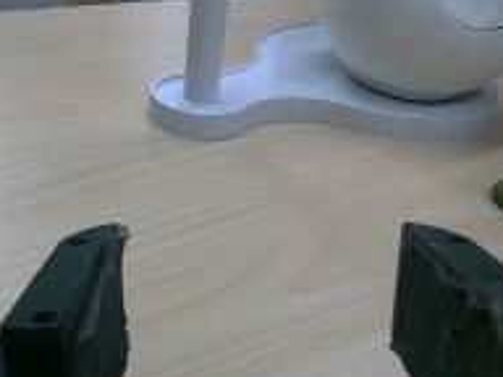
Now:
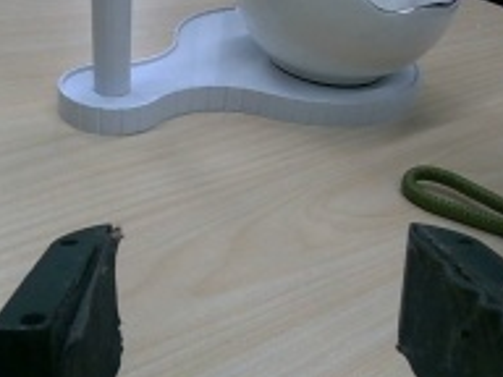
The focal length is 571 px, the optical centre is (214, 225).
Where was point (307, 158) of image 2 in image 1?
[389, 169]
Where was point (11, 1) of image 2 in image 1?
[96, 12]
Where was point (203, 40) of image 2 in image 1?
[284, 54]
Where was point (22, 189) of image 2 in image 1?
[120, 187]
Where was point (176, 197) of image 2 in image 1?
[266, 201]
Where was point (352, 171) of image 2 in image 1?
[433, 184]
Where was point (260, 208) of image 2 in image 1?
[347, 214]
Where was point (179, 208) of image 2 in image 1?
[269, 211]
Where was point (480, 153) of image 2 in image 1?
out of view
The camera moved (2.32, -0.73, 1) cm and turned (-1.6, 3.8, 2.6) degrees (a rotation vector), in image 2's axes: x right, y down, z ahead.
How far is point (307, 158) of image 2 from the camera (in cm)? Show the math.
Same point in image 1: (389, 169)
Lens distortion: small
Without the rotation = (389, 169) rotated by (1.6, -3.8, -2.6) degrees = (346, 147)
Parallax in x = 346 - 307 = 39 px
Pixels from centre = 346 - 214 = 132 px
Depth = (focal length · move right - pixels from centre · move ahead) / parallax = (571 · 2.32 - 132 · 1) / 39 = (1324.72 - 132) / 39 = 1192.72 / 39 = 30.6 cm
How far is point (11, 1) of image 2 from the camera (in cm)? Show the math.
Same point in image 1: (96, 12)
Lens distortion: small
Without the rotation = (96, 12) rotated by (1.6, -3.8, -2.6) degrees = (44, -4)
Parallax in x = 44 - 11 = 33 px
Pixels from centre = 44 - 214 = -170 px
Depth = (focal length · move right - pixels from centre · move ahead) / parallax = (571 · 2.32 - (-170) · 1) / 33 = (1324.72 - (-170)) / 33 = 1494.72 / 33 = 45.3 cm
